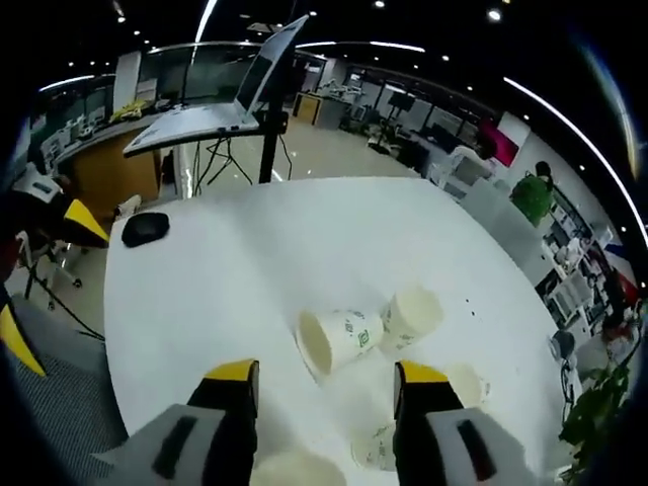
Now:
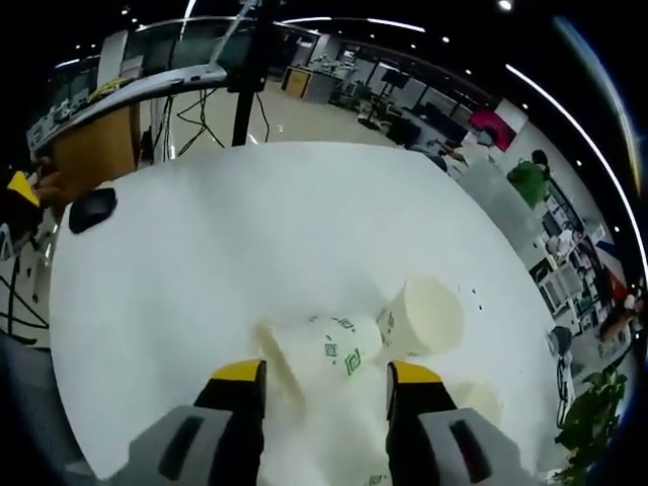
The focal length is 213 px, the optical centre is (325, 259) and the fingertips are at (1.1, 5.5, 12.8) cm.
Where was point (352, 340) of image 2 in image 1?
[363, 325]
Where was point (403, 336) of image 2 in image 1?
[398, 324]
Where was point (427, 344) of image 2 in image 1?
[414, 327]
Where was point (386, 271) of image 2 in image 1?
[389, 281]
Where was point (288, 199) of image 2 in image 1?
[313, 228]
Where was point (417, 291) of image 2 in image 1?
[405, 294]
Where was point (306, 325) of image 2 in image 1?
[331, 314]
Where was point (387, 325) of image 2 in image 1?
[386, 317]
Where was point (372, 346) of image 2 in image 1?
[376, 332]
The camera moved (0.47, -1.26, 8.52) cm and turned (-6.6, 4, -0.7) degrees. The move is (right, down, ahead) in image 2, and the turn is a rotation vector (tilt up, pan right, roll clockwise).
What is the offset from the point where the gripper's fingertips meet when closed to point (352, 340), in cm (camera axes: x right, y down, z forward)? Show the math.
Same point in image 1: (363, 325)
Lens distortion: small
With the camera's turn undone = (363, 325) rotated by (6.6, -4, 0.7) degrees = (346, 299)
Disparity in y = 299 - 340 = -41 px
Pixels from centre = 299 - 259 = 40 px
Depth = (focal length · move down - pixels from centre · move ahead) / disparity = (213 · (-1.26) - 40 · 8.52) / (-41) = (-268.38 - 340.8) / (-41) = -609.18 / (-41) = 14.9 cm
Right of the camera ≈ 2.1 cm
Down from the camera ≈ 6.0 cm
Offset = (right, down, depth) - fingertips = (2.1, 6.0, 14.9) - (1.1, 5.5, 12.8) = (1.0, 0.5, 2.1) cm
Would closing now pinch that exact spot? no
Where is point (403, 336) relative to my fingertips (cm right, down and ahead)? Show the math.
Same point in image 1: (398, 324)
Lens distortion: small
With the camera's turn undone = (398, 324) rotated by (6.6, -4, 0.7) degrees = (379, 298)
Disparity in y = 298 - 336 = -38 px
Pixels from centre = 298 - 259 = 39 px
Depth = (focal length · move down - pixels from centre · move ahead) / disparity = (213 · (-1.26) - 39 · 8.52) / (-38) = (-268.38 - 332.28) / (-38) = -600.66 / (-38) = 15.8 cm
Right of the camera ≈ 6.4 cm
Down from the camera ≈ 6.3 cm
Offset = (right, down, depth) - fingertips = (6.4, 6.3, 15.8) - (1.1, 5.5, 12.8) = (5.3, 0.8, 3.0) cm
Would closing now pinch that exact spot? no
